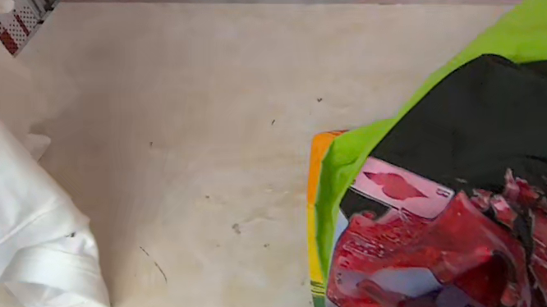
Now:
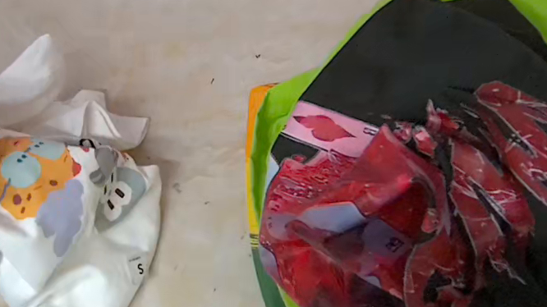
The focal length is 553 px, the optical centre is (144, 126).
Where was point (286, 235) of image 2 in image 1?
[355, 292]
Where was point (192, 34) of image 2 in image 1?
[253, 74]
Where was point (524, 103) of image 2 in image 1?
out of view
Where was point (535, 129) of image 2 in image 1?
out of view
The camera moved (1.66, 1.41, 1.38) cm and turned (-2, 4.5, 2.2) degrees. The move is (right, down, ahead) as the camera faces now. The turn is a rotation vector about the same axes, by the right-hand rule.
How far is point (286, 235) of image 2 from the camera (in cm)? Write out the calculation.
In image 1: (355, 292)
Lens distortion: small, but non-square pixels can throw off triangulation
Estimated depth ~ 27.5 cm
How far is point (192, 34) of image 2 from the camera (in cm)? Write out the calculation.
In image 1: (253, 74)
Lens distortion: small, but non-square pixels can throw off triangulation
Estimated depth ~ 57.6 cm
